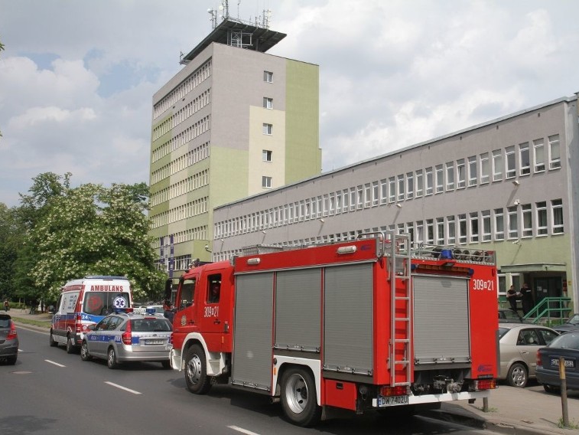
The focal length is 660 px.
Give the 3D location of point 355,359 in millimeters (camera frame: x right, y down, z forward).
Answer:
(935, 2018, 9370)

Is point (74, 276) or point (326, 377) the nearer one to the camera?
point (326, 377)

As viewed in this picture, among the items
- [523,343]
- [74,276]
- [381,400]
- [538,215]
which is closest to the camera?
[381,400]

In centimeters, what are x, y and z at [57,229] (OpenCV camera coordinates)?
(-1710, 87, 4854)

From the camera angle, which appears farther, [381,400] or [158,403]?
[158,403]

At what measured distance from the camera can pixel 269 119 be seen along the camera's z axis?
77243 mm

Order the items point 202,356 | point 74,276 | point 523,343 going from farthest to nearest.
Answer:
point 74,276, point 523,343, point 202,356

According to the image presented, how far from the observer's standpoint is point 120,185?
50337 mm

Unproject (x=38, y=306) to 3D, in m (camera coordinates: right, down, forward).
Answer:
(-30.23, 10.74, 79.29)

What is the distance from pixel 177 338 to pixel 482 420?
6845 mm

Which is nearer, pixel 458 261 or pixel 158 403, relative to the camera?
pixel 458 261

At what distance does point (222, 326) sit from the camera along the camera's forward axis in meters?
12.7

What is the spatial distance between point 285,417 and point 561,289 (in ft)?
96.5

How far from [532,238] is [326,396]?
3037 cm

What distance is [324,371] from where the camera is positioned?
9845 mm

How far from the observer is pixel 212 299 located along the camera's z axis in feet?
43.6

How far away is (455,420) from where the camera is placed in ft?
36.0

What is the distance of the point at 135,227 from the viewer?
48.3 m

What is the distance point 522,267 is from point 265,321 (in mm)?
27962

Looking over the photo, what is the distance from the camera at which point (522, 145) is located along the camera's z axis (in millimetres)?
38039

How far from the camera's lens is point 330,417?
9932 mm

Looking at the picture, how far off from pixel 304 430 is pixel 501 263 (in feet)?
102

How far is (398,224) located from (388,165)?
4.52 metres
